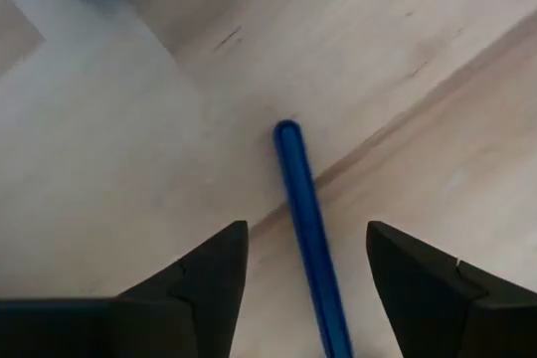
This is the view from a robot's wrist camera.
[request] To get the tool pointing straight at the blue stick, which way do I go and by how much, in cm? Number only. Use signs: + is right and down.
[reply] (+0.0, +0.3)
